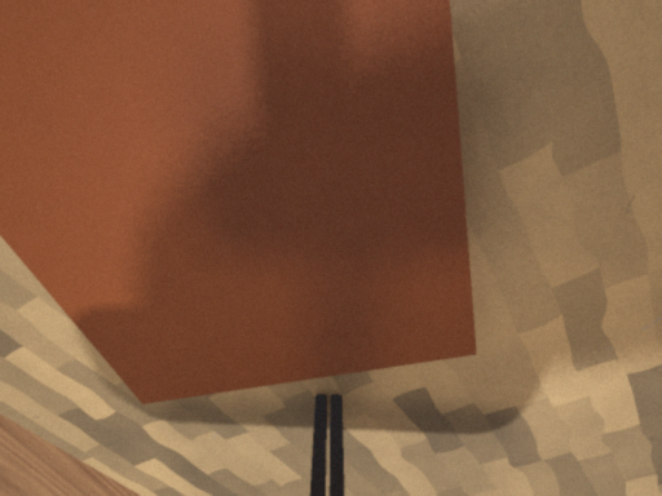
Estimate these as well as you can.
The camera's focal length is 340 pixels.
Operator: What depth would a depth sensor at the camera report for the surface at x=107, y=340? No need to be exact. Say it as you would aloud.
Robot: Ten centimetres
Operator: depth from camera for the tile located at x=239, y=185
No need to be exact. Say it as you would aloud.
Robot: Seven centimetres
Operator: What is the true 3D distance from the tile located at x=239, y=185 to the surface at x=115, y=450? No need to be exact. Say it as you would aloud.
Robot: Thirteen centimetres
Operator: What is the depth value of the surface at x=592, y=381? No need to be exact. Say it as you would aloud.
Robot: Eleven centimetres
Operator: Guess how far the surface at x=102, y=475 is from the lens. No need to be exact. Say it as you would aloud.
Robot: Fifteen centimetres
